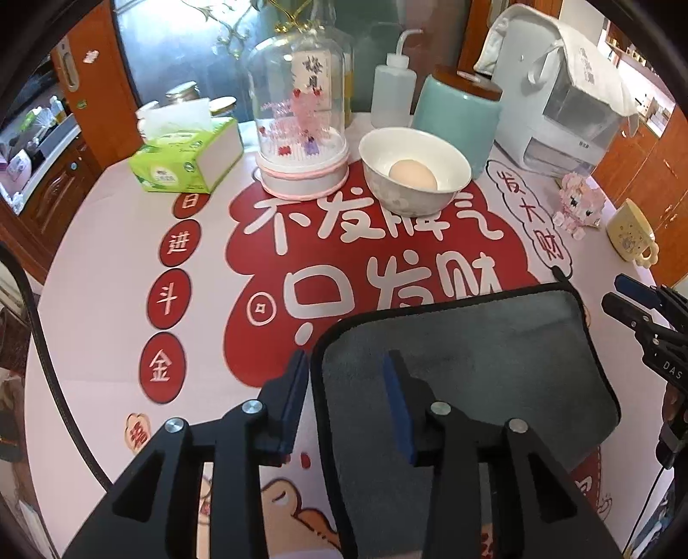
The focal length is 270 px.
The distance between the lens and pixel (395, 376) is 101 mm.
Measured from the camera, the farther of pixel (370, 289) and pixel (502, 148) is pixel (502, 148).
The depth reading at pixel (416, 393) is 89 mm.
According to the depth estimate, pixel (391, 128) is 247 mm from the camera.
